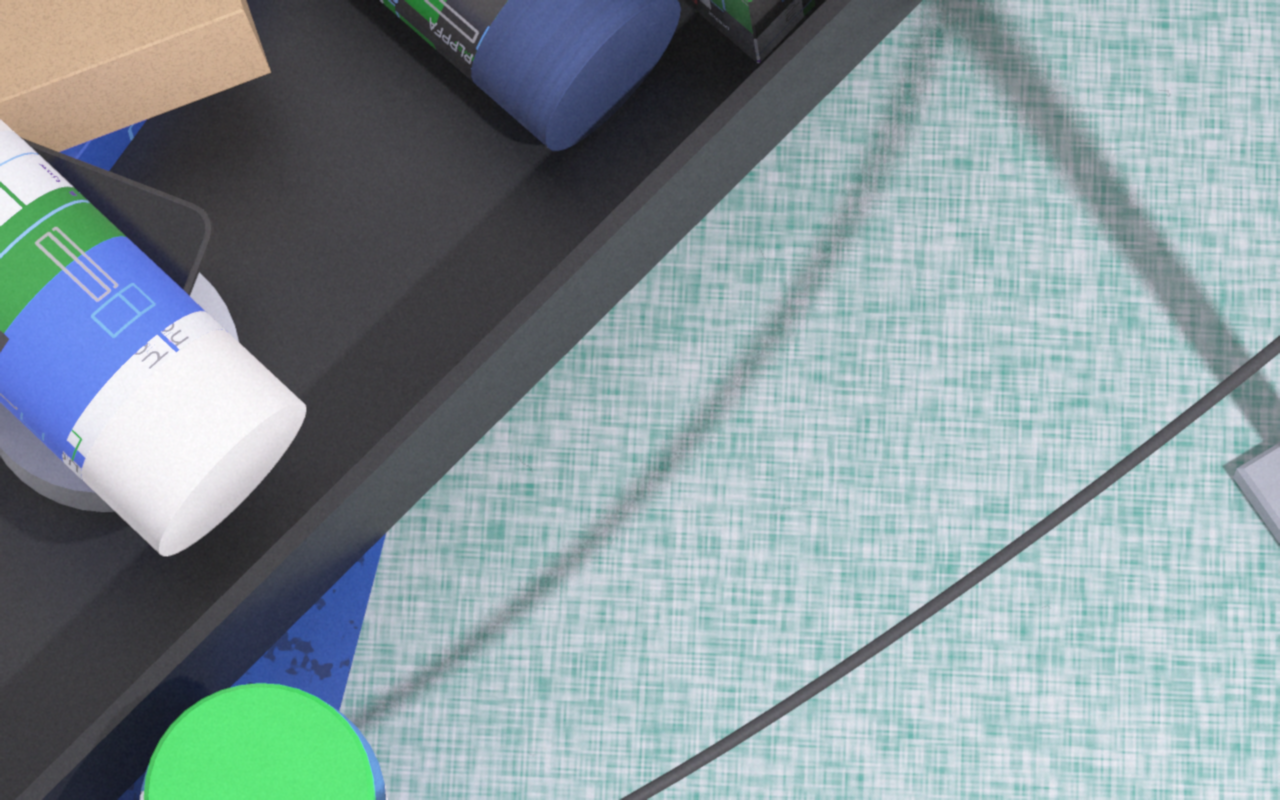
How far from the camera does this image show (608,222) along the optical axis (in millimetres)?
1698

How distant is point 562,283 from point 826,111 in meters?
0.164

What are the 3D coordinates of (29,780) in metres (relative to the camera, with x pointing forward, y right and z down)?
(1.702, -0.230, 0.143)

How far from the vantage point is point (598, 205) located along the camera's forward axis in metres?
1.777

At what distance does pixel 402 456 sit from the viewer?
66.19 inches

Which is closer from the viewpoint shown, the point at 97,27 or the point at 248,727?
the point at 248,727

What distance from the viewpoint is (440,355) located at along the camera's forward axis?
1.757 metres

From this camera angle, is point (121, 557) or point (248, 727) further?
point (121, 557)

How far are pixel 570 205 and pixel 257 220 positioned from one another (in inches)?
4.85

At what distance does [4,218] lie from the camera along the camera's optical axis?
1639 mm

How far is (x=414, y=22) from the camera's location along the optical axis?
1.759m

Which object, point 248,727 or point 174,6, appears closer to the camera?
point 248,727

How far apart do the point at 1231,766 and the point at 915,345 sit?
0.205 metres

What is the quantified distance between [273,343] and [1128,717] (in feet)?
1.182

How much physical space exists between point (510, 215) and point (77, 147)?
6.74 inches

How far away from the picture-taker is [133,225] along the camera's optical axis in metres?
1.712

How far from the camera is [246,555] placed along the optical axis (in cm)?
173.1

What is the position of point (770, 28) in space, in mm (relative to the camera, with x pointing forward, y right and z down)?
(1774, 51, -146)

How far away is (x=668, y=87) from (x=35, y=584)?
1.042ft

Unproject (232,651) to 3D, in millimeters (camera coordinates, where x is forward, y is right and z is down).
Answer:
(1685, -152, 94)

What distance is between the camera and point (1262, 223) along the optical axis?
177.8 cm
